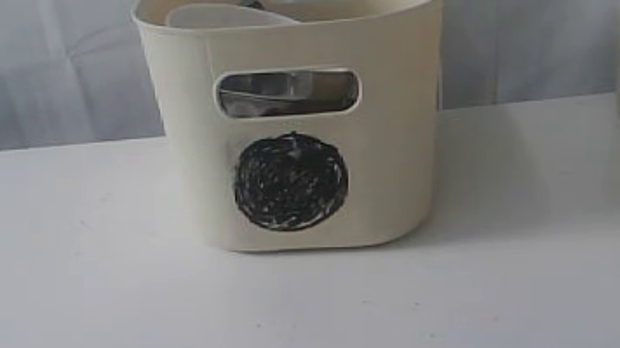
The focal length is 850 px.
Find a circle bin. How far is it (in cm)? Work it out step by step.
Pixel: (298, 107)
Edges: (157, 98), (438, 81)
Size in the image = √((438 - 157)² + (98 - 81)²) = 282 px
Physical size ≈ 15.7 cm
Depth = focal length · physical size / size in the image = 850 · 15.7 / 282 = 47.3 cm
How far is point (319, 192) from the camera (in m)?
0.496
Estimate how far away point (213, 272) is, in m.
0.520
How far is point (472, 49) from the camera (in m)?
0.751
